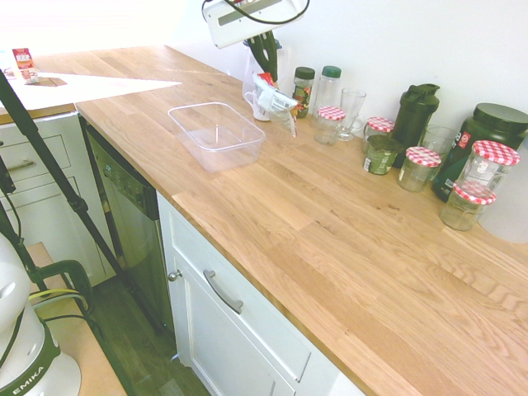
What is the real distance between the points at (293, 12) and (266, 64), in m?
0.116
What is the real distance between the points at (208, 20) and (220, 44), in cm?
5.0
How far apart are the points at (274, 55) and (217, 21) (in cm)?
13.3
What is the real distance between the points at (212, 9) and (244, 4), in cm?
7.1
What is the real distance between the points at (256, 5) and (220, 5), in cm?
7.6
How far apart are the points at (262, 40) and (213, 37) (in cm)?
10.8
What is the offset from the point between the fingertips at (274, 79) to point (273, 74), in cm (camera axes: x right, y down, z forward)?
-0.2, -0.4, -1.8
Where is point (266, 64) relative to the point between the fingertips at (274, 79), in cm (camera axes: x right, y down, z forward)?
-1.8, -2.2, -2.5
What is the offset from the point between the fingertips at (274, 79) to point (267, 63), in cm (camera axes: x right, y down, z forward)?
-1.5, -2.3, -2.8
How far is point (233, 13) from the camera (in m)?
0.642
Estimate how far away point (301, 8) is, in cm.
60.5
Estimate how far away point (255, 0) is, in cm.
61.1
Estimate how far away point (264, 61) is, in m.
0.683
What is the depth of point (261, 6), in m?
0.615
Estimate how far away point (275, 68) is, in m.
0.694
